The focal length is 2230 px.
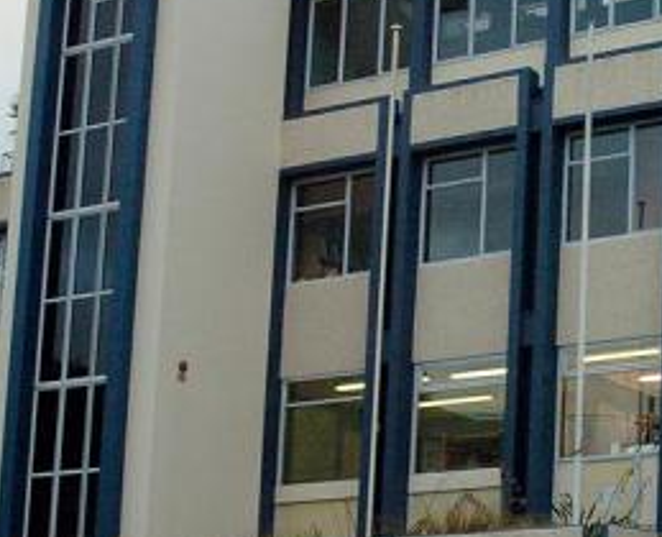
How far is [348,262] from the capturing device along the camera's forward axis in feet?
118

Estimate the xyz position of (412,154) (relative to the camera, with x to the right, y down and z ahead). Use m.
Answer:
(1.29, -1.80, 35.25)

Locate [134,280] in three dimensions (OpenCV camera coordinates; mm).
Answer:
(-2999, 174, 34285)

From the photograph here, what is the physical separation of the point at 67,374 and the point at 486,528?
940cm

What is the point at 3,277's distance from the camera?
37614mm

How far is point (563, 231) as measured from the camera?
33261 millimetres

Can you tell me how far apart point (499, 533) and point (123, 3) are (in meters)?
13.4

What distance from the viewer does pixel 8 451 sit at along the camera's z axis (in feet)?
116

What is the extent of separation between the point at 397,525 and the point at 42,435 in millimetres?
6056

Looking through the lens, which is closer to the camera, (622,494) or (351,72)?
(622,494)

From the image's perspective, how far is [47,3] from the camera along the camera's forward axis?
1466 inches

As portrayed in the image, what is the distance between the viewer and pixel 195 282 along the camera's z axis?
34736 mm

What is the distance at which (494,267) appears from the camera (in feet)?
111

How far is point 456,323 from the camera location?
1343 inches

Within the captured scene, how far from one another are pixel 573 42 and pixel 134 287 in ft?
25.7

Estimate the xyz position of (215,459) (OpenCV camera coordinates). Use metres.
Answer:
(-1.77, 2.93, 34.52)

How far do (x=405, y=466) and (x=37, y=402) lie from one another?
606 cm

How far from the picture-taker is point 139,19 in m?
35.4

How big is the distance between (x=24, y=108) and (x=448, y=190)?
7.45 metres
